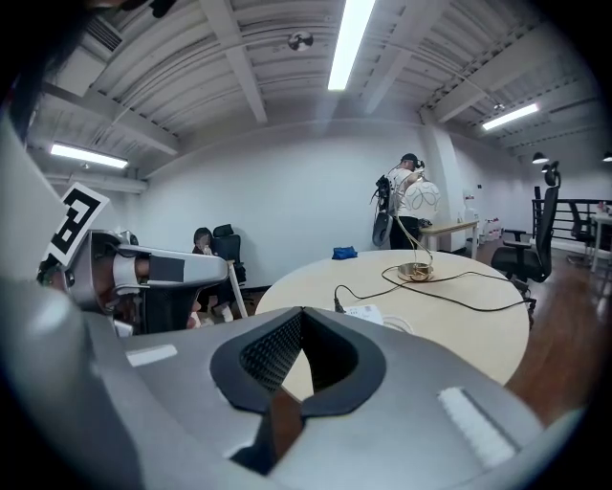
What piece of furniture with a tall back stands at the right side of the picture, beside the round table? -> It is a black office chair.
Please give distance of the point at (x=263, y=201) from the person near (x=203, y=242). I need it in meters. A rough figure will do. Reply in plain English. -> Around 1.0 m.
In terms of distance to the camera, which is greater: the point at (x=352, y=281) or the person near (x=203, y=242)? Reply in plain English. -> I think the person near (x=203, y=242).
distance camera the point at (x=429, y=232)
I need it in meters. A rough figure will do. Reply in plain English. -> It's roughly 1.2 m from the lens.
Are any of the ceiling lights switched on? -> Yes, they are lit.
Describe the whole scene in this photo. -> A fisheye view shows an office-like room with white walls, exposed ceiling beams and long lights. A grey gripper fills the foreground in front of a pale round table holding cables, a small blue item and a metallic-looking bowl-shaped object. In the background, one person stands near another table wearing gear on their back, while another sits low on the left near a dark chair.
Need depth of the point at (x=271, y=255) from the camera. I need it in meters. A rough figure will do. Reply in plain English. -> That's 2.0 m.
